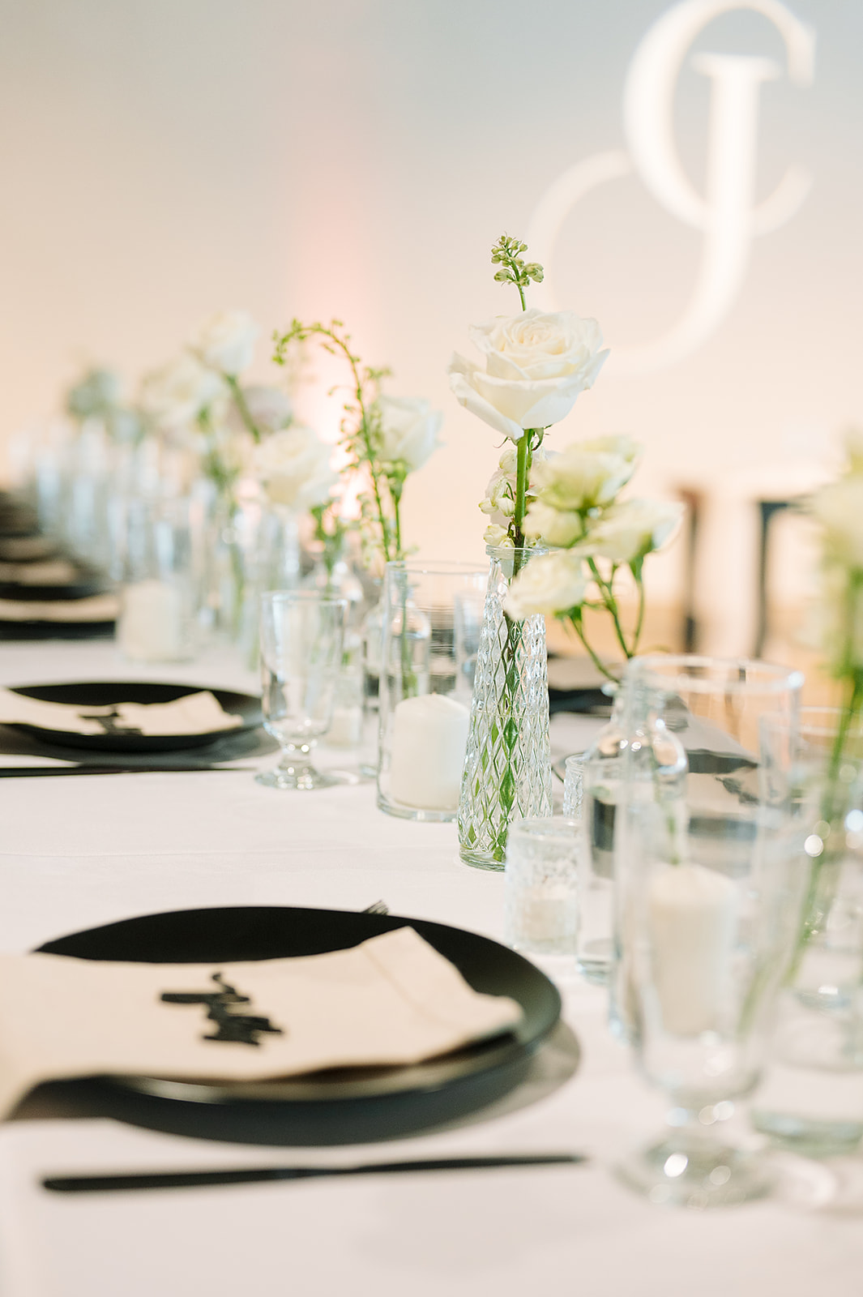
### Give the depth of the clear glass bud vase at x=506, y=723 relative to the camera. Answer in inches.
48.0

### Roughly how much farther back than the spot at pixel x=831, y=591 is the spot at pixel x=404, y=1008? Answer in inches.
5.4

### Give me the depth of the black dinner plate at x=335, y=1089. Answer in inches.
34.6

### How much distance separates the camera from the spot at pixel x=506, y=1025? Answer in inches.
36.2

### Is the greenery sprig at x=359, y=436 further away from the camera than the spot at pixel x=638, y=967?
yes

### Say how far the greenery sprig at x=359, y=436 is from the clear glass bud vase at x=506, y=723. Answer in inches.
15.4

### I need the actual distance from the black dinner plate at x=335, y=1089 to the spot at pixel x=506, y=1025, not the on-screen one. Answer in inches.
3.2

